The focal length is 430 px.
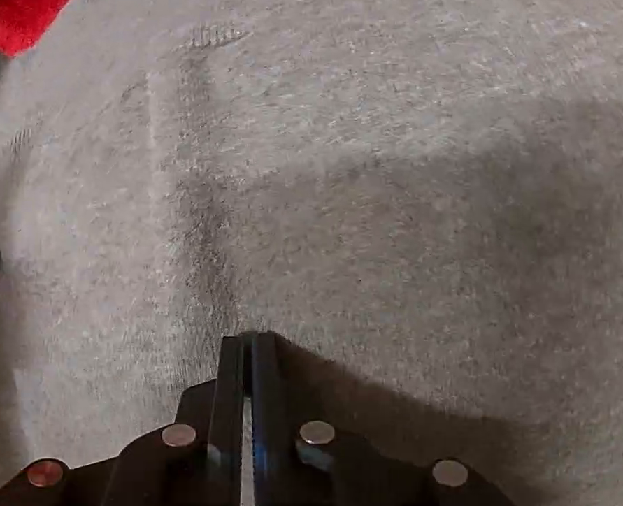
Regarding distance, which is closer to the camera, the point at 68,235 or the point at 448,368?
the point at 448,368

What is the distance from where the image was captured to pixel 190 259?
145mm

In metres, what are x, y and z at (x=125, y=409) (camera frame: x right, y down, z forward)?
(-0.071, 0.062, 0.150)

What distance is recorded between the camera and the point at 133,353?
15.1 cm

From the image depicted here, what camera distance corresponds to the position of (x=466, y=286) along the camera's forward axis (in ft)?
0.38

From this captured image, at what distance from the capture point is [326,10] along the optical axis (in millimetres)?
140

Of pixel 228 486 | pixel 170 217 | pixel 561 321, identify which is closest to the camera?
pixel 228 486

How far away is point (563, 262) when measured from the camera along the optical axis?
0.11 meters

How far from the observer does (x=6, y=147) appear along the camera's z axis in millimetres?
203

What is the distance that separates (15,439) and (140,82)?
19.3 cm

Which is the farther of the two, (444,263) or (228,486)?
(444,263)

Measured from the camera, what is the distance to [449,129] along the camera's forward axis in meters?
0.12

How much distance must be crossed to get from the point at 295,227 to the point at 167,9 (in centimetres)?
12.3

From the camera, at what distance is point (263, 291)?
5.40 inches

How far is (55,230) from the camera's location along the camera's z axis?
7.00 inches

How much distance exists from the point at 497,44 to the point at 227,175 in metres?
0.10

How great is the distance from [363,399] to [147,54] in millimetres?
164

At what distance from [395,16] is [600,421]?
5.63 inches

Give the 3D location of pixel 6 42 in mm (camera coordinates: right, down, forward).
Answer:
(-197, -140, 208)

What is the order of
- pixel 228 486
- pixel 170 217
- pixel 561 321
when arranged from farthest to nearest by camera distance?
pixel 170 217 > pixel 561 321 > pixel 228 486

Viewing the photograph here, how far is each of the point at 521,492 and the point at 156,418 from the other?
0.13 m

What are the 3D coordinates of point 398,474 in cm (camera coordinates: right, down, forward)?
(1.9, 4.4, 7.7)

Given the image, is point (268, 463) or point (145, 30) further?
point (145, 30)
